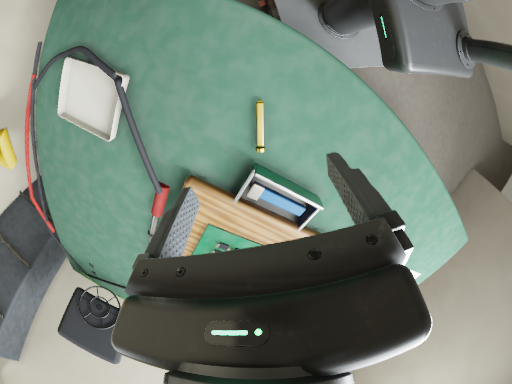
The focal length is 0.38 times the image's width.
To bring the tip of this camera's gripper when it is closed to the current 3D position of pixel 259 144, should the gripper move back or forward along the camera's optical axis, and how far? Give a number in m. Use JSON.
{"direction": "forward", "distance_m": 0.226}

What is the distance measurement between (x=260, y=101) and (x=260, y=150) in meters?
0.097

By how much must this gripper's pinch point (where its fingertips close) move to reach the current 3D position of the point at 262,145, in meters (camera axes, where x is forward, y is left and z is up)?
(0.227, -0.011, 0.083)

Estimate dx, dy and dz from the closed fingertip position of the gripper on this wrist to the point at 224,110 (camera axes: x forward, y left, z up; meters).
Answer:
(0.199, 0.063, 0.149)

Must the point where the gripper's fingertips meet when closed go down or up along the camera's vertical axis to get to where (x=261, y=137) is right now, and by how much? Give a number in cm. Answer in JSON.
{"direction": "up", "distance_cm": 9.7}

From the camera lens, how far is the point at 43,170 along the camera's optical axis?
414 millimetres

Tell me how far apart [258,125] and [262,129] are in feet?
0.037

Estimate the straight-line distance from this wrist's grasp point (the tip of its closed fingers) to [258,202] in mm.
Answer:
316

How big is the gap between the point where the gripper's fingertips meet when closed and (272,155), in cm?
26.5

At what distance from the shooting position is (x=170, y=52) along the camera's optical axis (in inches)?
11.04

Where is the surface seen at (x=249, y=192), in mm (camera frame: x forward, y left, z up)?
(421, 14, -1)

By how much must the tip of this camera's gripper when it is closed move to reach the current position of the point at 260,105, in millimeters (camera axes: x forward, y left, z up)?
(182, -6, 150)

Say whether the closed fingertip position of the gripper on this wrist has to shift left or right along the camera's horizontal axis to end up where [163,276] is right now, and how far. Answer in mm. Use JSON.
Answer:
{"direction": "left", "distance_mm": 39}

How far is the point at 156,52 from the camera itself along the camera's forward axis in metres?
0.277

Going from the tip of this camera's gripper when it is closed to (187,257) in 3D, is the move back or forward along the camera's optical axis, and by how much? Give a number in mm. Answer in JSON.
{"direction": "back", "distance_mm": 80}

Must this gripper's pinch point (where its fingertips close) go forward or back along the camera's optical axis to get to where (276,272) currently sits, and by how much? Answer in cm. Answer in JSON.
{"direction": "back", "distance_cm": 9.6}

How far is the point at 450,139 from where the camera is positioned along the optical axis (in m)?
1.032

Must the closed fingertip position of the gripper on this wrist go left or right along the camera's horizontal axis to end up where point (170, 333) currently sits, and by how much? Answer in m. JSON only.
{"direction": "left", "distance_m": 0.029}

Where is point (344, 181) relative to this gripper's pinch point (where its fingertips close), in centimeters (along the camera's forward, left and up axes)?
(-4.6, -5.1, -0.3)
